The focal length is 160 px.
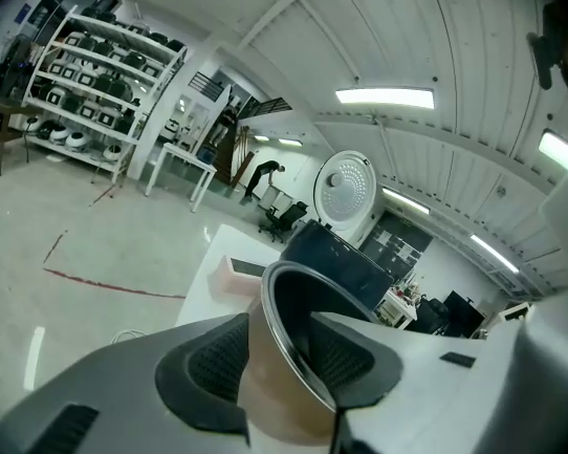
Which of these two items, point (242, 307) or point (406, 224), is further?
point (406, 224)

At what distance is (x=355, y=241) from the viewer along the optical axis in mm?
4742

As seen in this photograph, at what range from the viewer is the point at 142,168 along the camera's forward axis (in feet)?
6.25

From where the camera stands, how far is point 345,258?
0.30 meters

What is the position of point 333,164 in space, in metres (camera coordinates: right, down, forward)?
(0.149, -0.189, 0.450)

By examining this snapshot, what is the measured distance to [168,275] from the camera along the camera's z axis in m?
1.02

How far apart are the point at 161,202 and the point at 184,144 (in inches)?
111.99

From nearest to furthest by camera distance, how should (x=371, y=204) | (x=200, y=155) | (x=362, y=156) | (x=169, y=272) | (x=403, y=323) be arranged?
(x=362, y=156)
(x=371, y=204)
(x=169, y=272)
(x=403, y=323)
(x=200, y=155)

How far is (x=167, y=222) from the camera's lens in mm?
1600

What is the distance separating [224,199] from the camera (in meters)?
3.13

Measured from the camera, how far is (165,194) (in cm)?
216.3

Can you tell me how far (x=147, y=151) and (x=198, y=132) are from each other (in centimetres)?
253.2

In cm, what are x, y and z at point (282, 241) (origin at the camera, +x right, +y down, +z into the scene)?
(-3.5, 33.1, 354.6)

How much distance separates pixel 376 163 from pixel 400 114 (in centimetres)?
171.3

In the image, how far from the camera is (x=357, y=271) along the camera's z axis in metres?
0.29

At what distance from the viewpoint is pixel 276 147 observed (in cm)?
537.2

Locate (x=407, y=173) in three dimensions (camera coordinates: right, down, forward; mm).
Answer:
(2567, -1145, 2779)

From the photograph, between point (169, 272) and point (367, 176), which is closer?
point (367, 176)

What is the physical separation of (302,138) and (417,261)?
483.5 centimetres

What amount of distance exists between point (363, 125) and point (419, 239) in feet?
11.73

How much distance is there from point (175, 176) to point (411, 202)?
14.982 feet

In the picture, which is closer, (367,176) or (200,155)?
(367,176)

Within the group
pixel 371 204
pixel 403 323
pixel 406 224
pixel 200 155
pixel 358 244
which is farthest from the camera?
pixel 358 244
